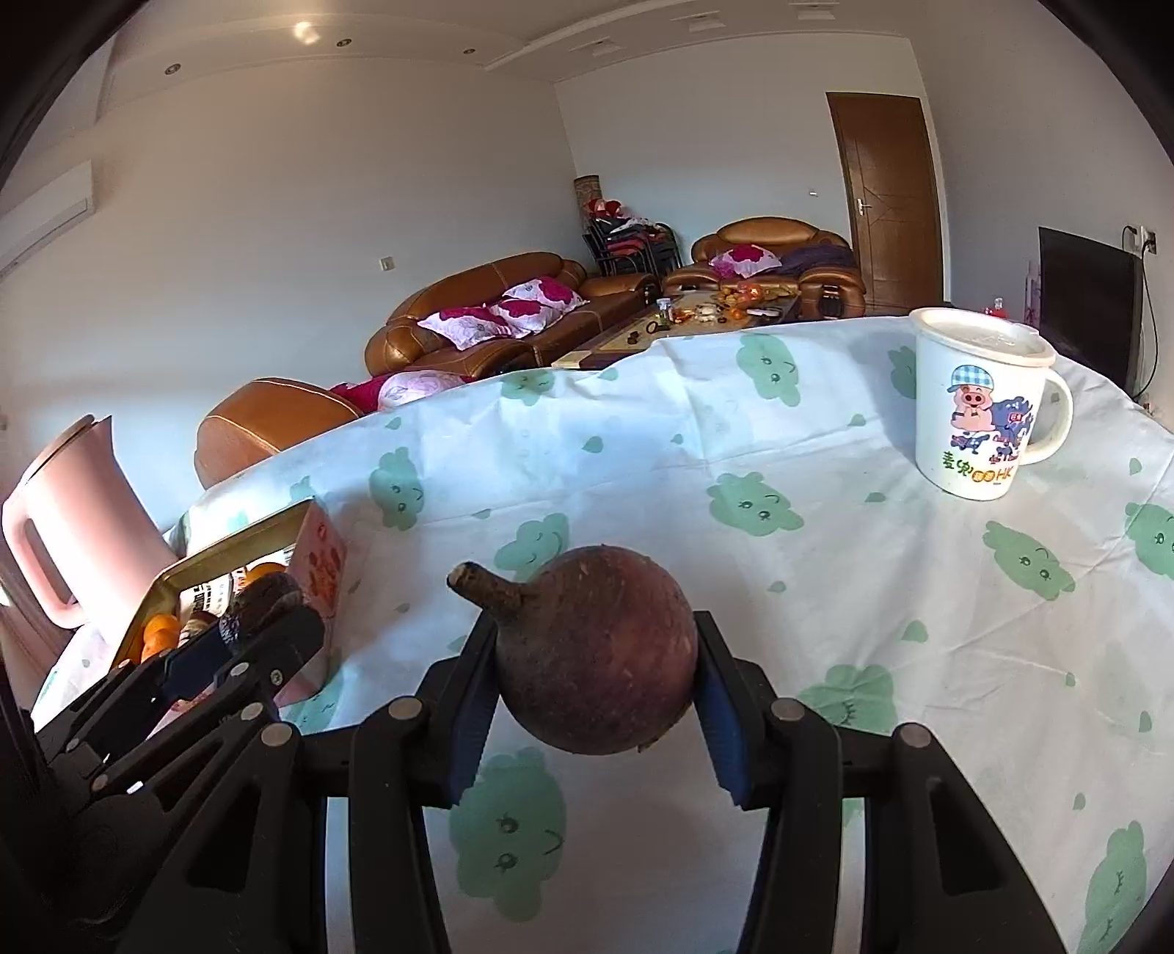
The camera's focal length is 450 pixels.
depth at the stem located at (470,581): 8.7 cm
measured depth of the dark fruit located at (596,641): 8.5 cm
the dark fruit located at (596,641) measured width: 4.3 cm
